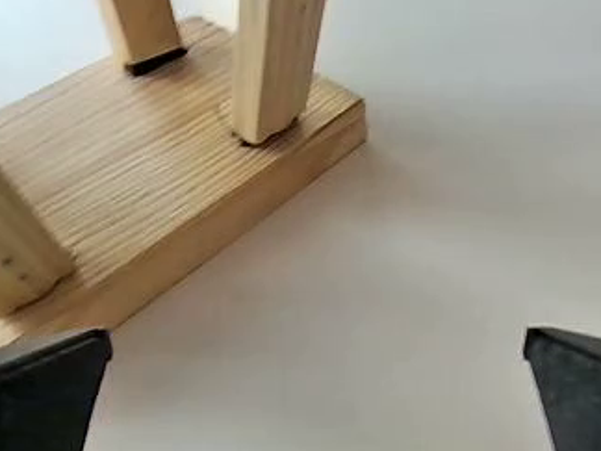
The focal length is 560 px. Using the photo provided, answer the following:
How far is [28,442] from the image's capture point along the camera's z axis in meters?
0.073

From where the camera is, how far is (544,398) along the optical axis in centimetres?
9.1

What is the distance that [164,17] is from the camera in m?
0.299

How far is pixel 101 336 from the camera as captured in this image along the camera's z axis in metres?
0.100

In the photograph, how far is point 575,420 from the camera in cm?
7.9

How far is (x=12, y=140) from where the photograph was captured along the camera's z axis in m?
0.271

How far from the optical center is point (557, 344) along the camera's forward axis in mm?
87
